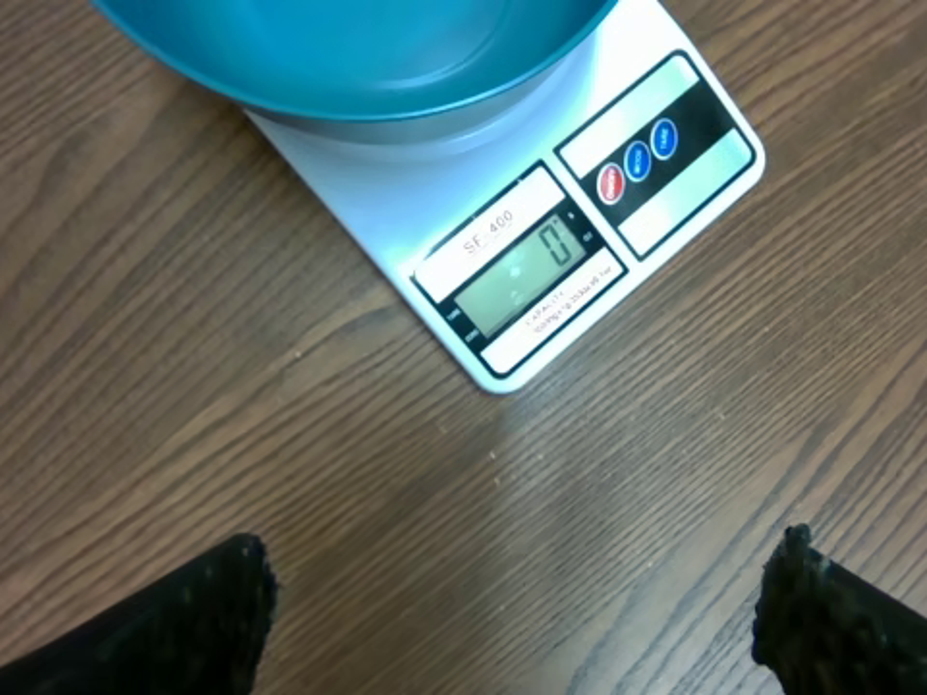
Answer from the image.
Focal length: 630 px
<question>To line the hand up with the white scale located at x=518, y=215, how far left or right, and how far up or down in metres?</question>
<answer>0.003 metres to the left and 0.013 metres up should do it.</answer>
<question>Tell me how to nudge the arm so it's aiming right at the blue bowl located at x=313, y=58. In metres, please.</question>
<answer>Move 0.073 metres to the left and 0.068 metres up to align with the blue bowl located at x=313, y=58.</answer>
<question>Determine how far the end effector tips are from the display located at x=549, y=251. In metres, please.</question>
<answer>Around 0.163 metres to the display located at x=549, y=251.</answer>
